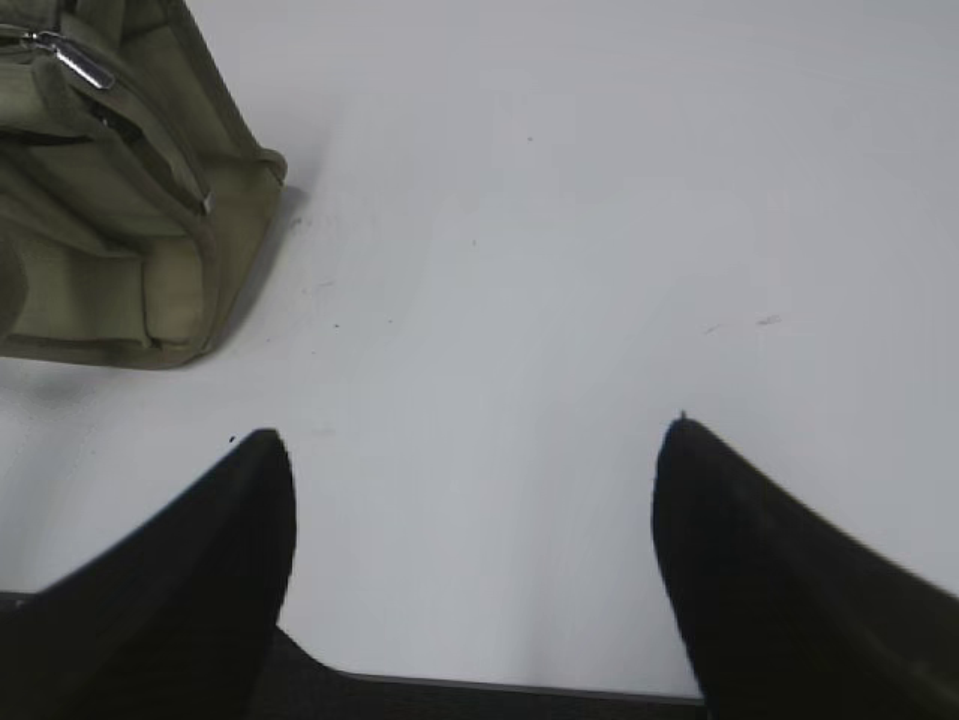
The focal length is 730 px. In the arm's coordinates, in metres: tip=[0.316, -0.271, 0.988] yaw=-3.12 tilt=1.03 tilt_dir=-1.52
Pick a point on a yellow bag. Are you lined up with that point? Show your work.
Yellow bag: at (105, 195)
Where the gripper would land if lowered vertically: (498, 697)
Offset right in the picture ≈ -0.179 m
Offset up in the picture ≈ 0.212 m
Picture right, in the arm's axes = (cos(yaw), sin(yaw)) = (cos(-3.12), sin(-3.12)) = (-1.000, -0.022)
Picture up, in the arm's axes = (-sin(yaw), cos(yaw)) = (0.022, -1.000)
Move = offset right × picture right + offset up × picture up = -0.179 × (-1.000, -0.022) + 0.212 × (0.022, -1.000) = (0.184, -0.208) m
Target = tip + move = (0.316, -0.271) + (0.184, -0.208) = (0.500, -0.479) m
Distance to move = √(0.184² + (-0.208)²) = 0.278 m
Lined up (within 0.02 m)? 0.278 ≥ 0.02, so no
